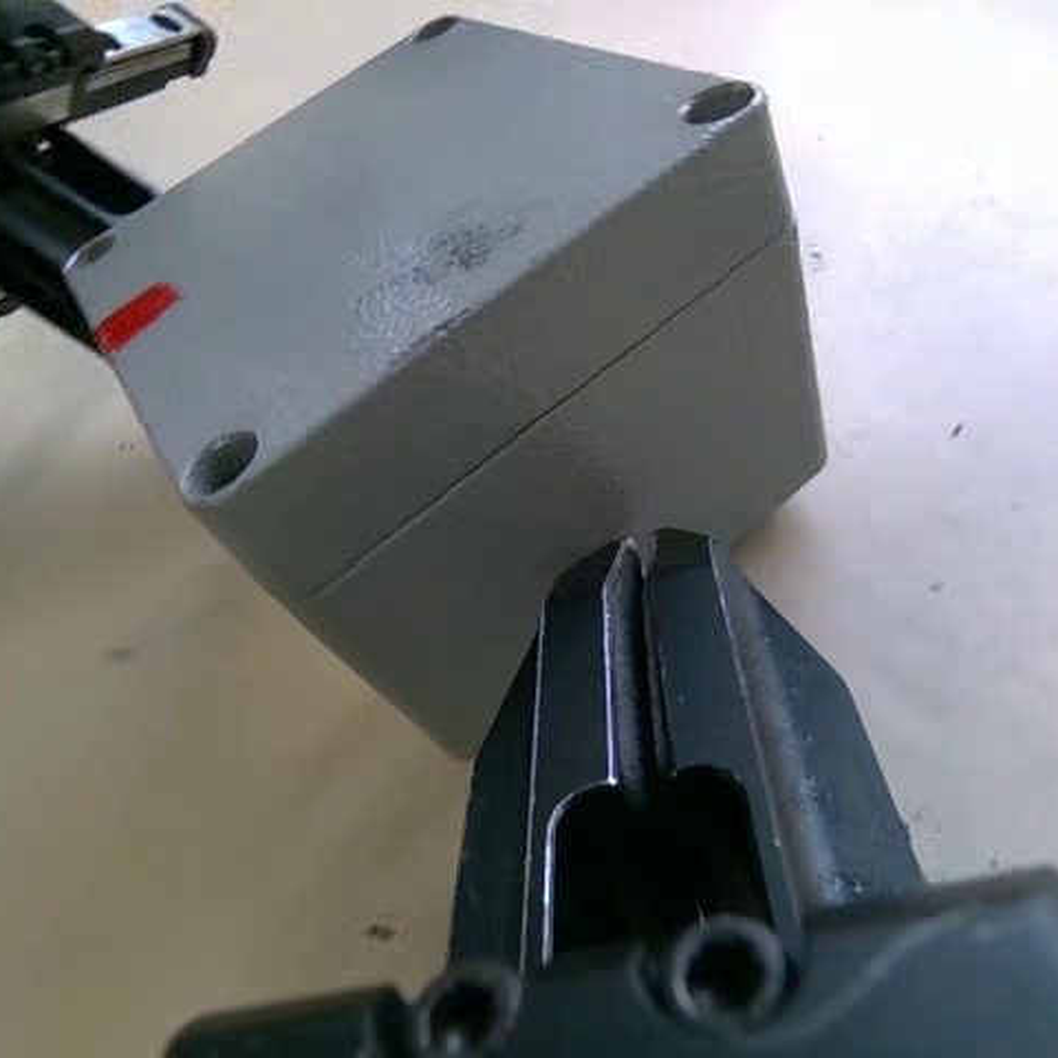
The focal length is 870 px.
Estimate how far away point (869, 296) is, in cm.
15.4
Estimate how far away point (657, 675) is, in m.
0.07
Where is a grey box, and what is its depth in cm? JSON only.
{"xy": [483, 336], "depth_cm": 8.2}
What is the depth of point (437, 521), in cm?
8.9
